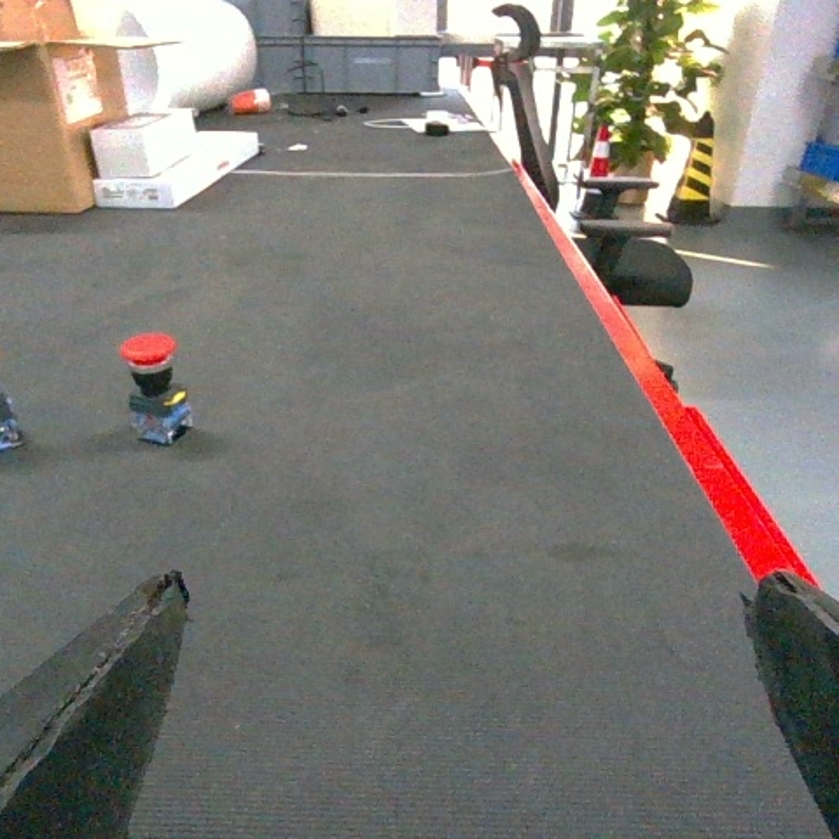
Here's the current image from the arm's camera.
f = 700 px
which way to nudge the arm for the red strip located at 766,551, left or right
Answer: right
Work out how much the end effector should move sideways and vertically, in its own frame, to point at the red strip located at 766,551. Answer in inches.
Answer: right 8.7 inches; down 8.6 inches
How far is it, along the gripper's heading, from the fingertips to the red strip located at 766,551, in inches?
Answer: 10.8 inches
